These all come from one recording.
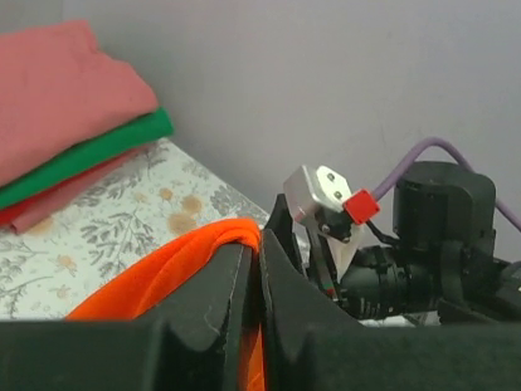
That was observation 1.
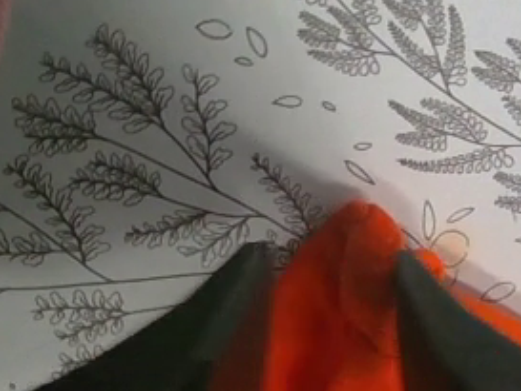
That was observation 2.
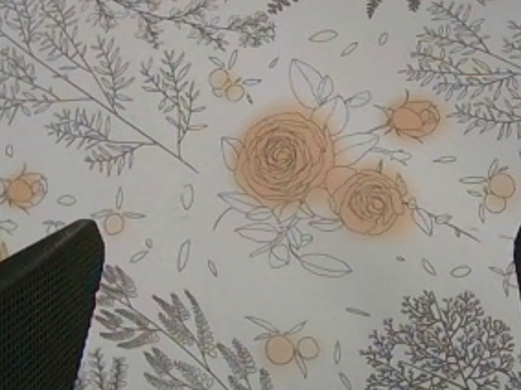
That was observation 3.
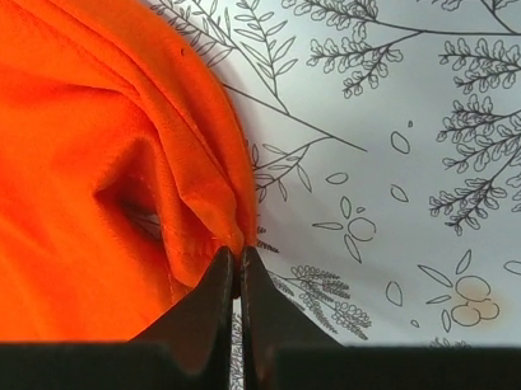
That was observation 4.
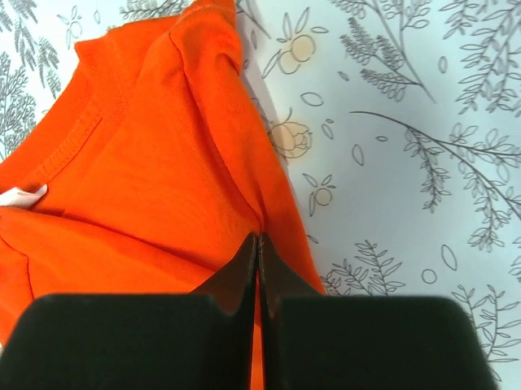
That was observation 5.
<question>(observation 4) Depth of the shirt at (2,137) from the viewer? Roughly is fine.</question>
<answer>178 millimeters.</answer>
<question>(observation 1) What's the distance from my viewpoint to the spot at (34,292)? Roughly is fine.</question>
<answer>That's 535 millimeters.</answer>
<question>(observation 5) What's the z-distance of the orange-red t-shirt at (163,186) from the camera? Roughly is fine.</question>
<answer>Somewhere near 159 millimeters.</answer>
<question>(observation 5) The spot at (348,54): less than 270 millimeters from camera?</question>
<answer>Yes</answer>
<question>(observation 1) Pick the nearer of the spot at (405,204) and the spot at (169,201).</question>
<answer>The spot at (405,204) is closest.</answer>
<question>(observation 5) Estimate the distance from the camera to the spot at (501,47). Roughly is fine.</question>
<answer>It's roughly 111 millimeters from the lens.</answer>
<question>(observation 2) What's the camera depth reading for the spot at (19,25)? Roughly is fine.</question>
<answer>138 millimeters, roughly.</answer>
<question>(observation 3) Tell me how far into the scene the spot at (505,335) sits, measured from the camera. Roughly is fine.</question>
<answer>Close to 262 millimeters.</answer>
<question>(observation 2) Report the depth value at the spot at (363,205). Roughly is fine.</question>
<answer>Around 168 millimeters.</answer>
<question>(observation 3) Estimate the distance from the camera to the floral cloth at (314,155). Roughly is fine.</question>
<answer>Approximately 298 millimeters.</answer>
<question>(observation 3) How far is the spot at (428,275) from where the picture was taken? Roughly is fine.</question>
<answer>Somewhere near 275 millimeters.</answer>
